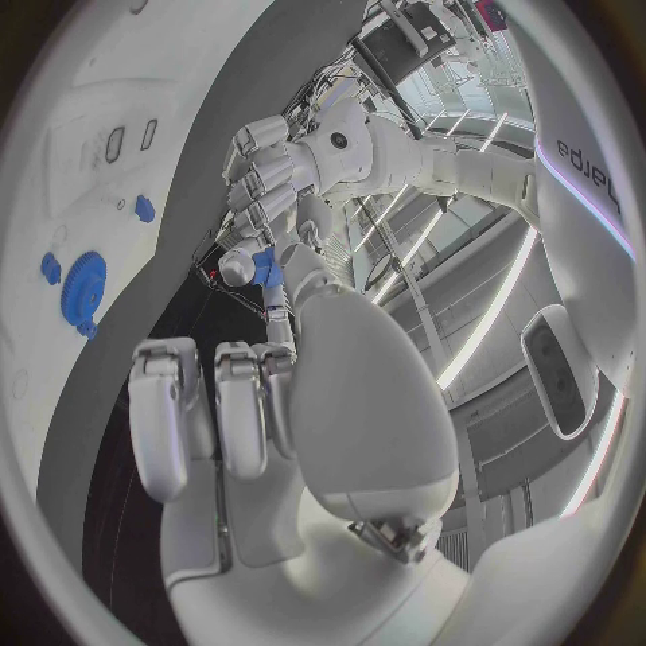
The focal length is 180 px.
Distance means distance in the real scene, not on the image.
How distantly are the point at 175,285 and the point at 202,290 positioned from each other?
0.371 m

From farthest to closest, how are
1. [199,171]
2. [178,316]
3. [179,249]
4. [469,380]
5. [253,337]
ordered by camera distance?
[469,380] → [253,337] → [178,316] → [179,249] → [199,171]

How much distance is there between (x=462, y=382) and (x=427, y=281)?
5.475 feet

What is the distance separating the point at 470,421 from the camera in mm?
1580

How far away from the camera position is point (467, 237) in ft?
9.207

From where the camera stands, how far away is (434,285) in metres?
2.985

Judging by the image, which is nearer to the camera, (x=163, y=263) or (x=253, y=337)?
(x=163, y=263)

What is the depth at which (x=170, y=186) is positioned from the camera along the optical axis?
0.170 metres

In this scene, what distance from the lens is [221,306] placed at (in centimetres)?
86.8

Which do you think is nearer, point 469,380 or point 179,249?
point 179,249

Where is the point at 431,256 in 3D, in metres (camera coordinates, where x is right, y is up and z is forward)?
(2.354, 1.096, 3.216)

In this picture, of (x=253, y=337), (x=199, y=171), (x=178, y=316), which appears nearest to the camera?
(x=199, y=171)

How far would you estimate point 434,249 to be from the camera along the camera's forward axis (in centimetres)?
319.0

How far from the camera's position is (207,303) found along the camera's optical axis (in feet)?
2.708

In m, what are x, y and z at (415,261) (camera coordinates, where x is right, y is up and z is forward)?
(2.057, 1.024, 3.405)

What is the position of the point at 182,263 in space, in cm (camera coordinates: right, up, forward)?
(-38.5, 13.6, 42.3)

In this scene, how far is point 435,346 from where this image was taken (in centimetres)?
213.3

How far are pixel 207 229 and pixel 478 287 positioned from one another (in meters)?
3.642

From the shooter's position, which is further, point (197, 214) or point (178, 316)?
point (178, 316)

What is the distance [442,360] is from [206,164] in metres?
2.615

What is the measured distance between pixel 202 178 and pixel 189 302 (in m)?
0.670

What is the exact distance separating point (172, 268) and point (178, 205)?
0.203 metres

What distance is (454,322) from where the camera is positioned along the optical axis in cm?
263.1
